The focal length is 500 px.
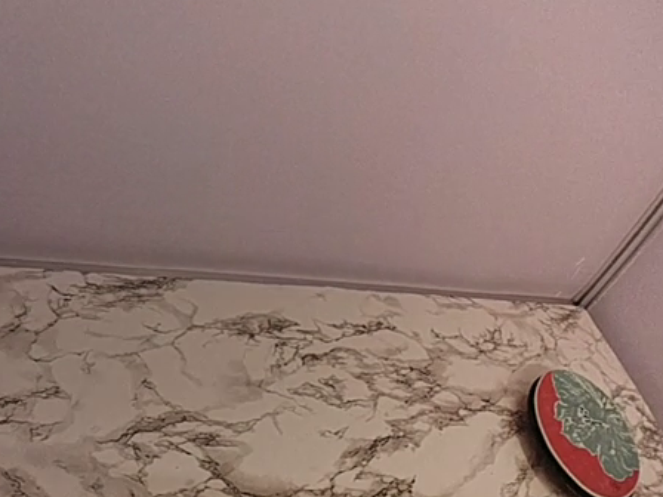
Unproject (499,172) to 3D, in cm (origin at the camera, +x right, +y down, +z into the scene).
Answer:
(22.8, -10.5, 65.1)

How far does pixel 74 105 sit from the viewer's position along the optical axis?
1.360ft

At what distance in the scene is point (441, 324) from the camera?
69.9cm

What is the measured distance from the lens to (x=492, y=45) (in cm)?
51.2

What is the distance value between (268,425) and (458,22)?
454 millimetres

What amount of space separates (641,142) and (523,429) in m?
0.495

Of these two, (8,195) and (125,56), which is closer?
(125,56)

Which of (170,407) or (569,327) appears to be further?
(569,327)

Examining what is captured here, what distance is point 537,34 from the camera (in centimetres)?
51.6

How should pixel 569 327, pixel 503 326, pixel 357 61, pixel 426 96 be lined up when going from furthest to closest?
pixel 569 327 → pixel 503 326 → pixel 426 96 → pixel 357 61

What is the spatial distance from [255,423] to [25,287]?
28.4 cm

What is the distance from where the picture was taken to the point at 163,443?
402 mm

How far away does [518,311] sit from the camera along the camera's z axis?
2.685 feet

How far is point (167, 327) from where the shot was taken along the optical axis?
0.504m

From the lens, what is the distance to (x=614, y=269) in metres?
0.915

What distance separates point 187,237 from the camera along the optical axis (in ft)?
1.849

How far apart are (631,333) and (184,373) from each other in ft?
2.807

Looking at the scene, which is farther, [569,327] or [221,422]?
[569,327]

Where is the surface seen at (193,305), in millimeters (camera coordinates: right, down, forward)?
(-155, 63, 543)

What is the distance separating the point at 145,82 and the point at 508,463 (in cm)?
58.0

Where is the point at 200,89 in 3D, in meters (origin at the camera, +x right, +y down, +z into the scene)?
(-0.122, -0.153, 0.450)

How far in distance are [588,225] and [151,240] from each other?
0.708 metres

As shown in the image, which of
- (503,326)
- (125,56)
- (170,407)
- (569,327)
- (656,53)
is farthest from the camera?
(569,327)
